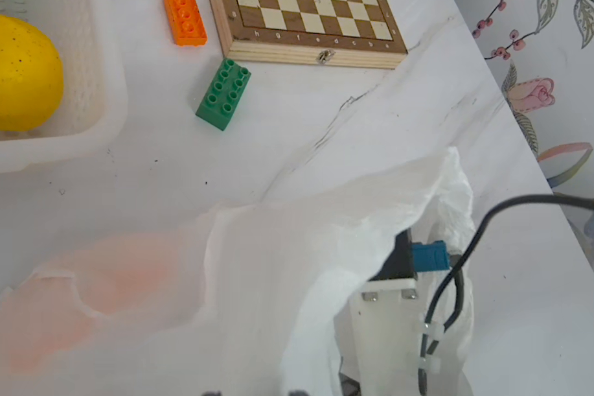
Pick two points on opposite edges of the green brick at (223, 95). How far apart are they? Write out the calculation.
Real size ≈ 6.6 cm
Edges: (209, 123), (239, 66)
Apparent size = √((239 − 209)² + (123 − 66)²) = 64 px
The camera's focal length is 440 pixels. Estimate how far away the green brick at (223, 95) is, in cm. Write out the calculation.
Depth = focal length × real size / apparent size = 440 × 6.6 / 64 = 45.4 cm
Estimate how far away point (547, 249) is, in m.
0.55
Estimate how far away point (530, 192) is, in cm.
57.9
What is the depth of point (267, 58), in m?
0.47
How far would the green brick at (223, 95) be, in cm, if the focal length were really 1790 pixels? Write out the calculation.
Depth = focal length × real size / apparent size = 1790 × 6.6 / 64 = 184.6 cm
